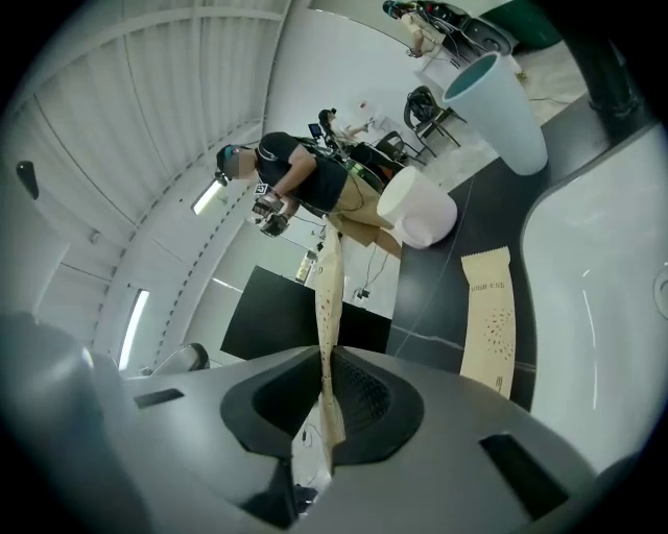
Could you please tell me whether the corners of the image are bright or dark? The corners of the image are dark, as the view is rounded by a wide-angle lens.
Would you say the point at x=285, y=378 lies more than 0.03 m from where the camera is? (yes/no) yes
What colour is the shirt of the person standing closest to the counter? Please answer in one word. Black
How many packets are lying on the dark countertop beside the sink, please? There is one packet lying on the dark countertop.
